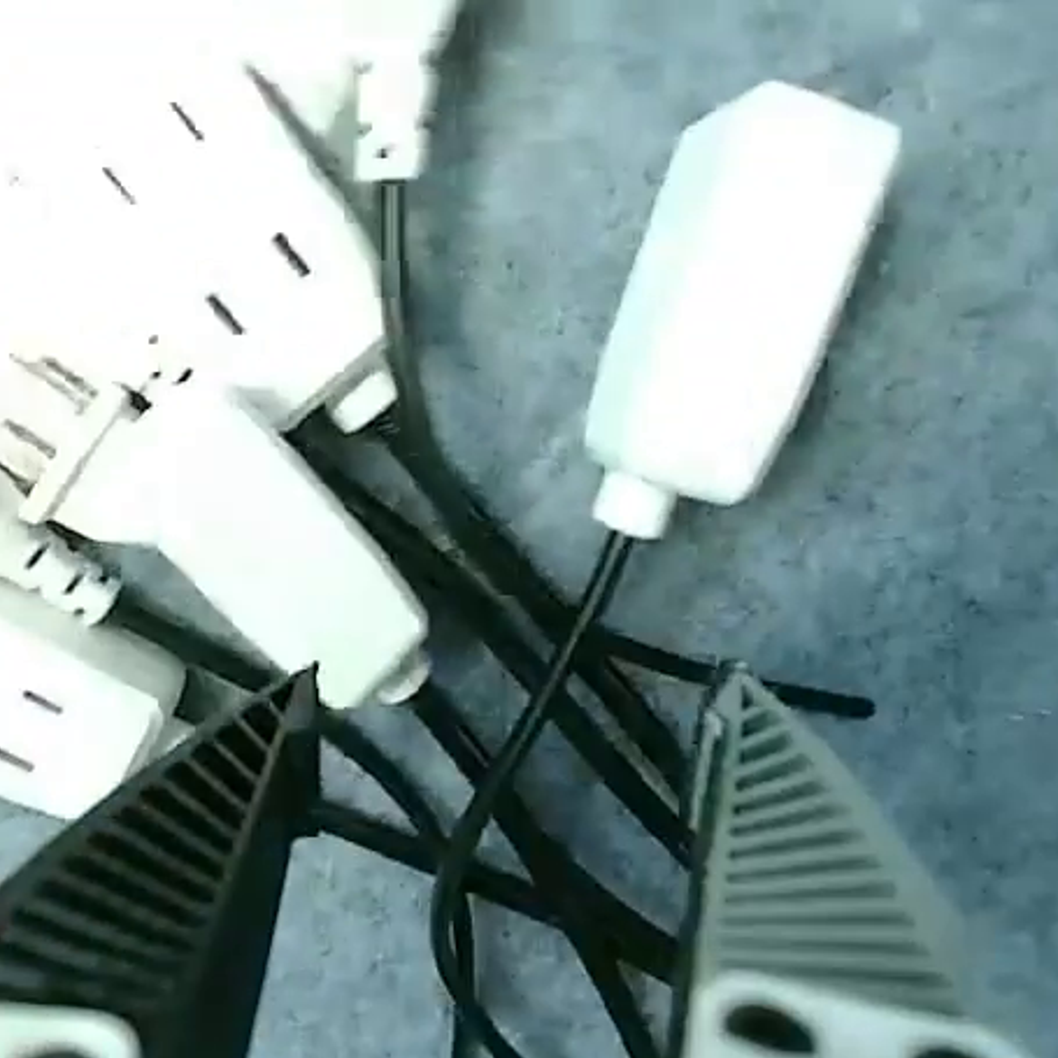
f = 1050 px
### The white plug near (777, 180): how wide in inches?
1.0 in

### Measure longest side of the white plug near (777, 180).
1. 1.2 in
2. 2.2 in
2

